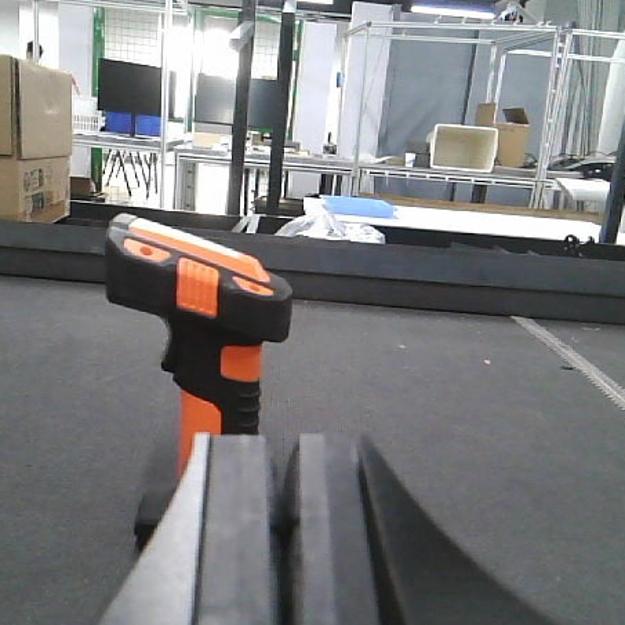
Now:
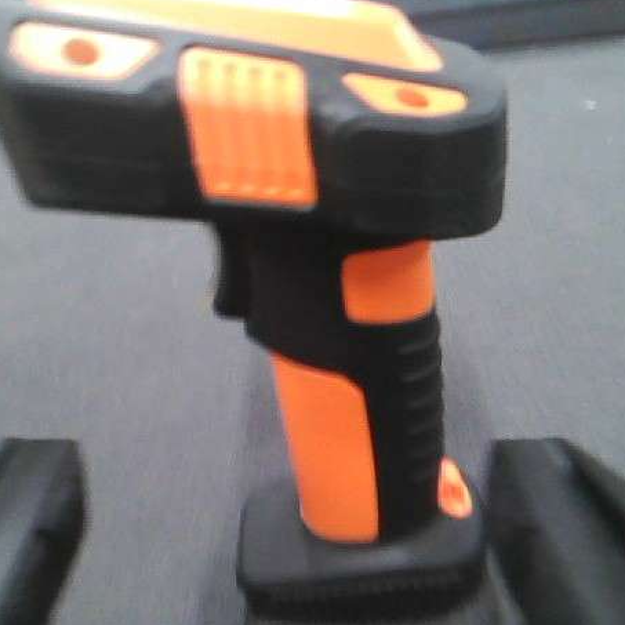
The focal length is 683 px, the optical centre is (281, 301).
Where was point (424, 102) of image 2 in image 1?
[258, 290]
